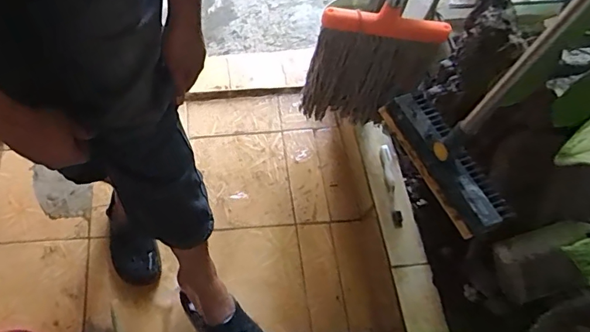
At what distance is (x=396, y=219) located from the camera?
108.1 cm

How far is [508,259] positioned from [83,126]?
77.5 centimetres

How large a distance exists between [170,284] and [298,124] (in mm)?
519

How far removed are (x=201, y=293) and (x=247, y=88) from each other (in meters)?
0.596

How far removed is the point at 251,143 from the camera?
122.2 centimetres

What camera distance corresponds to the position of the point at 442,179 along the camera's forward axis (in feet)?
2.304

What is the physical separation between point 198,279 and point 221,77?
0.590 metres

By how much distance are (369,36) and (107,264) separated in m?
0.747

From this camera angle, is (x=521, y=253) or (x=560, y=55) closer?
(x=560, y=55)

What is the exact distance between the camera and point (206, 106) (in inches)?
48.78

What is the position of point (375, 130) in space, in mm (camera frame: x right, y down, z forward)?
(174, -83, 1129)

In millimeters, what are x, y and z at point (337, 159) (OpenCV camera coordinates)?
(97, -19, 1224)

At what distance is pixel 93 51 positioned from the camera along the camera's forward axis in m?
0.479

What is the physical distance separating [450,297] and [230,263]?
1.488 feet

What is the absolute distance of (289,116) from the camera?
1.262m

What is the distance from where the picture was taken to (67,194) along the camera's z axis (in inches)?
42.47

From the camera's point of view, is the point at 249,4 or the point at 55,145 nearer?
the point at 55,145

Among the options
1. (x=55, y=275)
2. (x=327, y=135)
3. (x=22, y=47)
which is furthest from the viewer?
(x=327, y=135)

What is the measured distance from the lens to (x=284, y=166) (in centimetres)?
120.5

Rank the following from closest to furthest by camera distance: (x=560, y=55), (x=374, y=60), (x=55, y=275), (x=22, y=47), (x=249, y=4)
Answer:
(x=22, y=47) → (x=560, y=55) → (x=374, y=60) → (x=55, y=275) → (x=249, y=4)

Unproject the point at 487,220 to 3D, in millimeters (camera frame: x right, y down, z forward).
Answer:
(239, 67, 677)

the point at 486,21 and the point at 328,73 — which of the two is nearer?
the point at 486,21

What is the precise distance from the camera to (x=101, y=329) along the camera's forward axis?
0.985 meters
